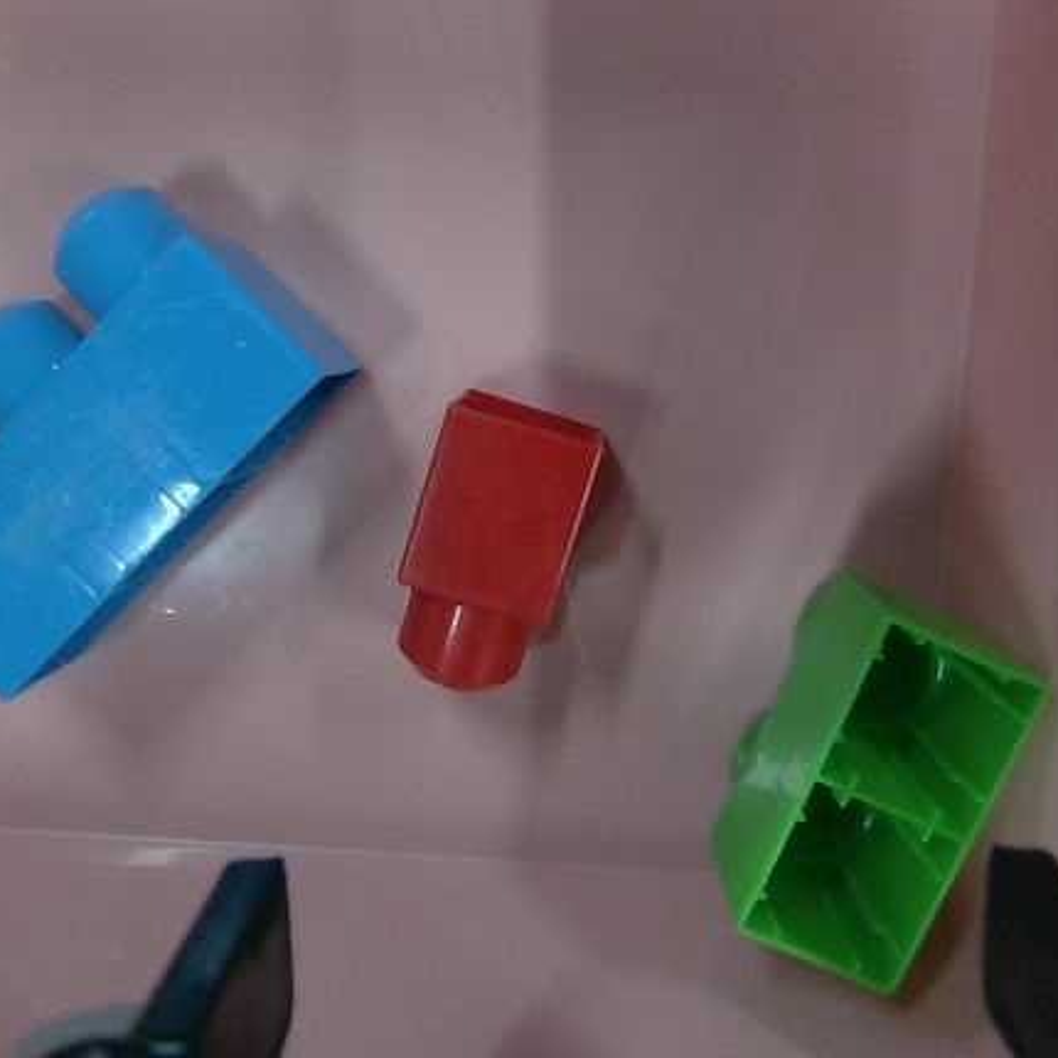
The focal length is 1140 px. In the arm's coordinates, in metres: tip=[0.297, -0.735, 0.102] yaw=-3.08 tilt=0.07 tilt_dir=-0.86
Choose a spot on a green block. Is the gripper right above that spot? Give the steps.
Green block: pixel (872, 773)
Where the gripper would land: (618, 698)
Gap right in the picture ≈ 0.045 m
Gap up in the picture ≈ -0.001 m
Picture right, in the arm's axes = (cos(yaw), sin(yaw)) = (cos(-3.08), sin(-3.08)) = (-0.998, -0.062)
Picture up, in the arm's axes = (-sin(yaw), cos(yaw)) = (0.062, -0.998)
Move = gap right · picture right + gap up · picture up = 0.045 · (-0.998, -0.062) + (-0.001) · (0.062, -0.998) = (-0.045, -0.002) m
Target = tip + move = (0.297, -0.735) + (-0.045, -0.002) = (0.252, -0.737) m
Distance to move = √((-0.045)² + (-0.002)²) = 0.045 m
Lined up (within 0.02 m)? 0.045 ≥ 0.02, so no
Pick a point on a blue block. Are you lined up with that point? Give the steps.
Blue block: pixel (129, 429)
Where the gripper would land: (618, 698)
Gap right in the picture ≈ -0.094 m
Gap up in the picture ≈ 0.064 m
Picture right, in the arm's axes = (cos(yaw), sin(yaw)) = (cos(-3.08), sin(-3.08)) = (-0.998, -0.062)
Picture up, in the arm's axes = (-sin(yaw), cos(yaw)) = (0.062, -0.998)
Move = gap right · picture right + gap up · picture up = -0.094 · (-0.998, -0.062) + 0.064 · (0.062, -0.998) = (0.098, -0.058) m
Target = tip + move = (0.297, -0.735) + (0.098, -0.058) = (0.395, -0.793) m
Distance to move = √(0.098² + (-0.058)²) = 0.114 m
Lined up (within 0.02 m)? 0.114 ≥ 0.02, so no
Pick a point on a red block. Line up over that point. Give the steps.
Red block: pixel (505, 493)
Where the gripper would land: (618, 698)
Gap right in the picture ≈ -0.022 m
Gap up in the picture ≈ 0.050 m
Picture right, in the arm's axes = (cos(yaw), sin(yaw)) = (cos(-3.08), sin(-3.08)) = (-0.998, -0.062)
Picture up, in the arm's axes = (-sin(yaw), cos(yaw)) = (0.062, -0.998)
Move = gap right · picture right + gap up · picture up = -0.022 · (-0.998, -0.062) + 0.050 · (0.062, -0.998) = (0.025, -0.049) m
Target = tip + move = (0.297, -0.735) + (0.025, -0.049) = (0.322, -0.784) m
Distance to move = √(0.025² + (-0.049)²) = 0.055 m
Lined up before moving (within 0.02 m)? 0.055 ≥ 0.02, so no
